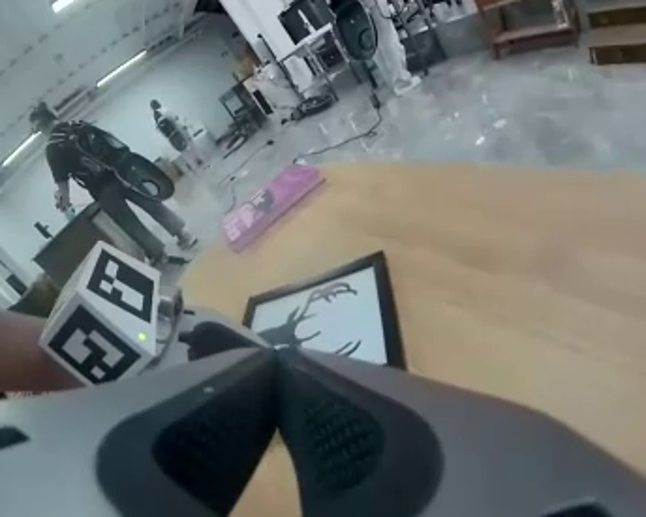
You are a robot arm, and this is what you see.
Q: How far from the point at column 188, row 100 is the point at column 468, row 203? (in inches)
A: 196.6 inches.
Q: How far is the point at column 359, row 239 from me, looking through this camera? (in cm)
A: 40.2 centimeters.
